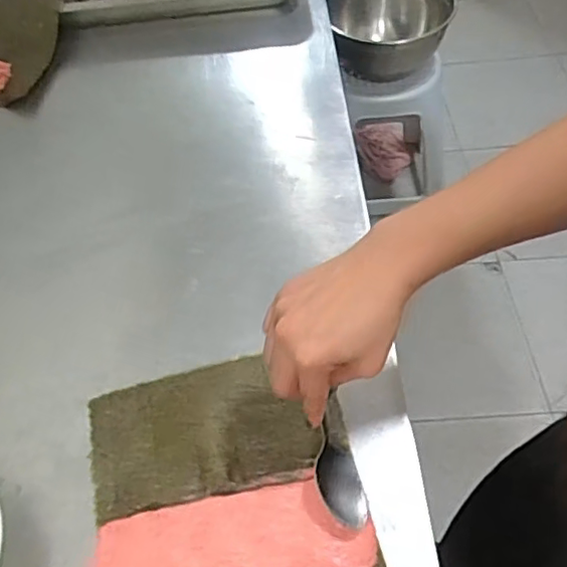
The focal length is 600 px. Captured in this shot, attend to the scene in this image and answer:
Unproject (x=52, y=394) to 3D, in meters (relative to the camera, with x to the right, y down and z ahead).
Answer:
(-0.200, 0.096, 0.518)

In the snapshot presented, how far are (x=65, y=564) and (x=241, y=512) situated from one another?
131 mm

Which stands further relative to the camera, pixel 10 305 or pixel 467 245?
pixel 10 305

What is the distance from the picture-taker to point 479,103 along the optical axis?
6.641 ft

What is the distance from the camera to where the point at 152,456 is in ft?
1.570

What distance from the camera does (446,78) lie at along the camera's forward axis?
2.001m

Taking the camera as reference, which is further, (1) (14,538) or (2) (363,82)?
(2) (363,82)

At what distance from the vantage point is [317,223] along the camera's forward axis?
605mm

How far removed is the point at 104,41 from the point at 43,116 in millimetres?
143

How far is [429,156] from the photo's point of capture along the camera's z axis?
1738 mm

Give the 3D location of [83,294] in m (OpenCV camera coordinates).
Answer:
(-0.194, 0.010, 0.575)

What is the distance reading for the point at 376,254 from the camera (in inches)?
14.77

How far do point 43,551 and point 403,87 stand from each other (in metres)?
1.099

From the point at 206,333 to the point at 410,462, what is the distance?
0.666 ft

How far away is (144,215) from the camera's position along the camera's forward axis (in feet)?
2.069

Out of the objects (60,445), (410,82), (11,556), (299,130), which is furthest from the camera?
(410,82)

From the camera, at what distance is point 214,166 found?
659mm

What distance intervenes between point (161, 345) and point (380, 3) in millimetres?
1055

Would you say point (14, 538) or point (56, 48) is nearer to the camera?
point (14, 538)

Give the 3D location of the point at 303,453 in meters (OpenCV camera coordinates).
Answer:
(0.015, 0.131, 0.472)

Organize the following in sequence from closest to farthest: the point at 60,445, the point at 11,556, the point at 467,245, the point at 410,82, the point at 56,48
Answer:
1. the point at 467,245
2. the point at 11,556
3. the point at 60,445
4. the point at 56,48
5. the point at 410,82

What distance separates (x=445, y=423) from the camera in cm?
127.7

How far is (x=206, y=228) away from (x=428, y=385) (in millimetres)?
900
